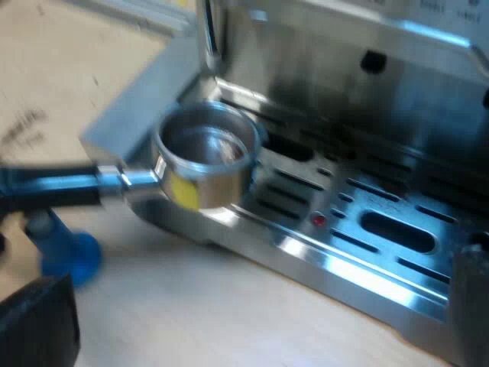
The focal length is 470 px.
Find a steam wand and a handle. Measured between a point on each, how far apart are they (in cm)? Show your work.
Steam wand: pixel (207, 34), depth: about 38.5 cm
Handle: pixel (57, 186), depth: about 25.1 cm
Difference across the image: about 14.3 cm
Depth difference = 38.5 - 25.1 = 13.4 cm
Total distance = sqrt(difference across the image^2 + depth difference^2) = sqrt(14.3^2 + 13.4^2) = 19.6 cm
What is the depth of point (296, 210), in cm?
35.6
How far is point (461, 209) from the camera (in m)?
0.350
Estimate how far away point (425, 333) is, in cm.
32.6
